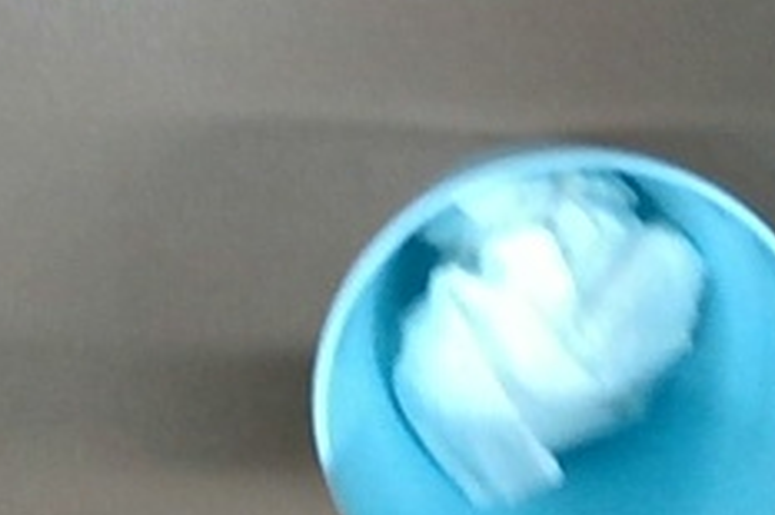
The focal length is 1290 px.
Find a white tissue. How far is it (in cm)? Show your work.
Position in the image: (557, 304)
Opposite edges: (420, 435), (641, 214)
Span in pixels = √((641 − 420)² + (435 − 214)²) = 313 px
True span ≈ 5.6 cm
Depth = focal length × true span ÷ span in pixels = 1290 × 5.6 ÷ 313 = 23.1 cm
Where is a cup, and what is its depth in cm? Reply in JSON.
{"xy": [690, 503], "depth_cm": 22.0}
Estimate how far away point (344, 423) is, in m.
0.209
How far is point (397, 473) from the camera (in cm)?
21.9
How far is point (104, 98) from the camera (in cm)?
26.6
